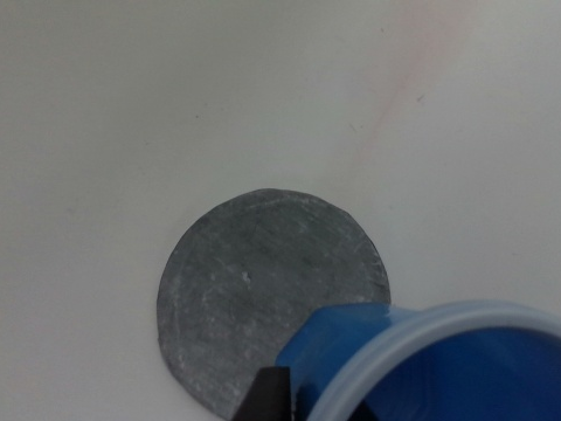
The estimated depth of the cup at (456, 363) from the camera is 170 millimetres.
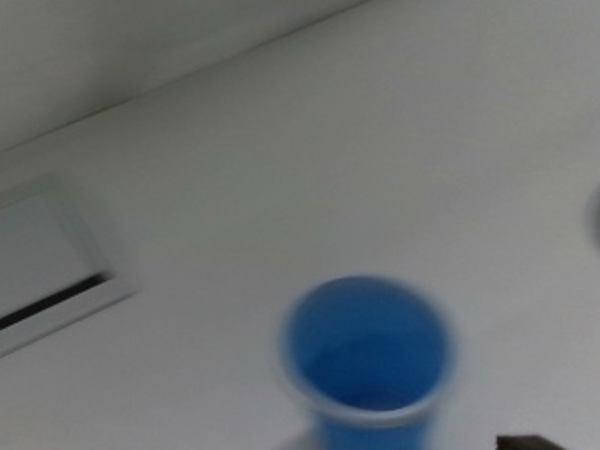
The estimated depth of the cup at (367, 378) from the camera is 384 millimetres.
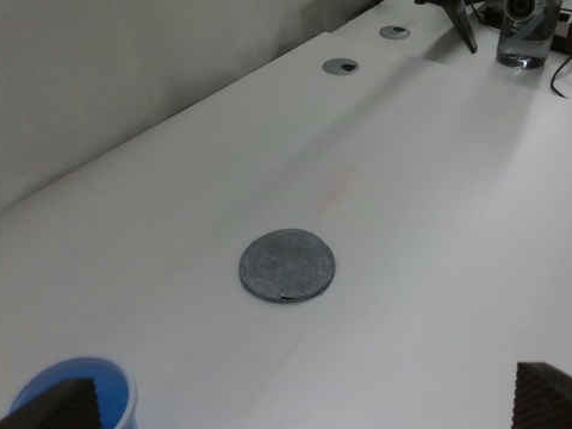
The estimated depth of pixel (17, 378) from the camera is 446 millimetres.
